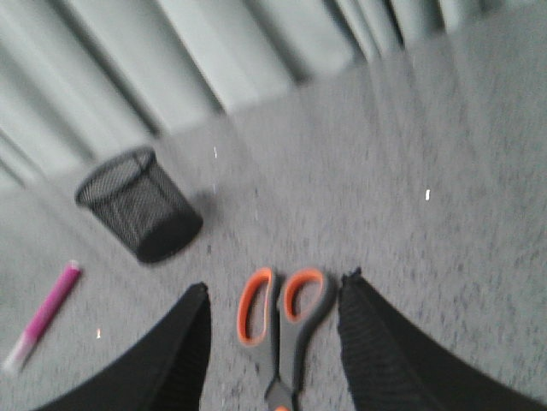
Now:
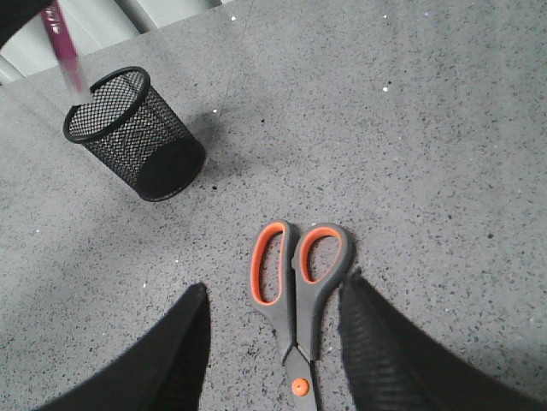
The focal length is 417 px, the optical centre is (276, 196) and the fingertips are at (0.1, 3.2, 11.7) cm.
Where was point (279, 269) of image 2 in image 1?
[265, 310]
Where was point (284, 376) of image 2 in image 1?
[266, 409]
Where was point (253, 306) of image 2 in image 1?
[239, 347]
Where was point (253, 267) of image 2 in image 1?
[240, 312]
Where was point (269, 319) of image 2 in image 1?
[254, 358]
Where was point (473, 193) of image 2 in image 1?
[444, 235]
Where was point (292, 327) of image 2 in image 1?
[276, 362]
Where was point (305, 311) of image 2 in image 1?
[288, 348]
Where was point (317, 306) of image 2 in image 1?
[300, 342]
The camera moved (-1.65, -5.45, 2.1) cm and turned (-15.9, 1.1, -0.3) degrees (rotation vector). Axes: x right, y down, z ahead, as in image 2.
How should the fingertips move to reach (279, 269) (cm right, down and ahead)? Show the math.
Same point in image 1: (265, 310)
Lens distortion: small
Without the rotation = (265, 310) rotated by (15.9, -1.1, 0.3) degrees = (257, 192)
Parallax in y = 192 − 269 = -77 px
Pixels from centre = 192 − 196 = -4 px
Depth = (focal length × move down − pixels from centre × move ahead) ÷ parallax = (417 × (-5.45) − (-4) × 2.1) ÷ (-77) = (-2272.65 − (-8.4)) ÷ (-77) = -2264.25 ÷ (-77) = 29.4 cm
Right of the camera = (x − centre x) × depth ÷ focal length = (279 − 276) × 29.4 ÷ 417 = 0.2 cm
Down from the camera = (y − centre y) × depth ÷ focal length = (269 − 196) × 29.4 ÷ 417 = 5.1 cm
Offset = (right, down, depth) − fingertips = (0.2, 5.1, 29.4) − (0.1, 3.2, 11.7) = (0.1, 1.9, 17.7) cm
Between the fingers? no
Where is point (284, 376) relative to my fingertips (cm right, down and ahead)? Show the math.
Same point in image 1: (266, 409)
Lens distortion: small
Without the rotation = (266, 409) rotated by (15.9, -1.1, 0.3) degrees = (259, 278)
Parallax in y = 278 − 376 = -98 px
Pixels from centre = 278 − 196 = 82 px
Depth = (focal length × move down − pixels from centre × move ahead) ÷ parallax = (417 × (-5.45) − 82 × 2.1) ÷ (-98) = (-2272.65 − 172.2) ÷ (-98) = -2444.85 ÷ (-98) = 24.9 cm
Right of the camera ≈ 0.4 cm
Down from the camera ≈ 10.6 cm
Offset = (right, down, depth) − fingertips = (0.4, 10.6, 24.9) − (0.1, 3.2, 11.7) = (0.3, 7.4, 13.2) cm
Between the fingers? no
